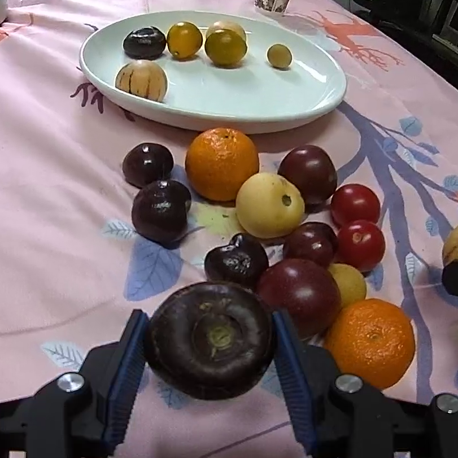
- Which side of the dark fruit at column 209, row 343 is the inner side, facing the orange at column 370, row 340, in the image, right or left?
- right
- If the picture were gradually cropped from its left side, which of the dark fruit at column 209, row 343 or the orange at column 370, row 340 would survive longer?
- the orange
